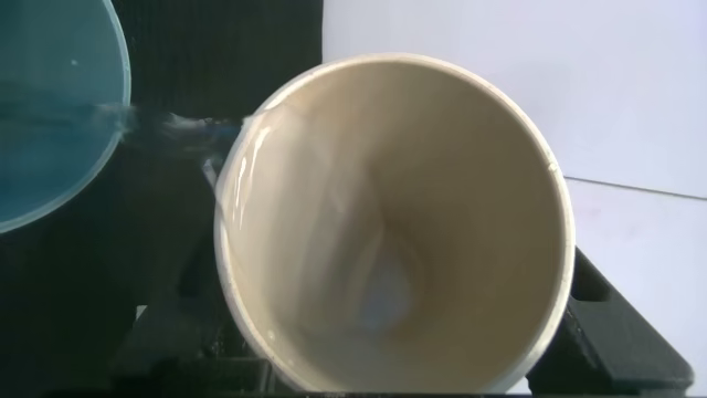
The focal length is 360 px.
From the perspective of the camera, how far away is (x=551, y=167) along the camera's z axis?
0.075 m

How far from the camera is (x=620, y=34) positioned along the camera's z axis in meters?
0.327

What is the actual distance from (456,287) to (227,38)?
9.59 inches

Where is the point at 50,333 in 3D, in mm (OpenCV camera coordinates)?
(-151, 65, 178)

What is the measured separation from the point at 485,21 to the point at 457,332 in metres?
0.348

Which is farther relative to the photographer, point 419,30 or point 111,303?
point 419,30

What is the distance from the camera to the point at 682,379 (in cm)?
6.3

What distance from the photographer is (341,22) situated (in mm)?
392

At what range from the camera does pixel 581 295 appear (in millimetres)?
80

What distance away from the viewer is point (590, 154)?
0.364 m

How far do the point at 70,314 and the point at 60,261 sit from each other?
0.030 m

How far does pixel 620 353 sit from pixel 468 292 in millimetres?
44

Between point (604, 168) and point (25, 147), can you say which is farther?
point (604, 168)

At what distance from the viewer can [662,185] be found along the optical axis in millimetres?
353

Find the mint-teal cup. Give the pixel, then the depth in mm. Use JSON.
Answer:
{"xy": [50, 111], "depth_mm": 100}

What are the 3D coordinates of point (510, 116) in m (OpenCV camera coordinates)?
(0.036, -0.019, 0.080)

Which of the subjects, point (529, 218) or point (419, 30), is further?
point (419, 30)

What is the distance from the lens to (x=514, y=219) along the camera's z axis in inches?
3.57
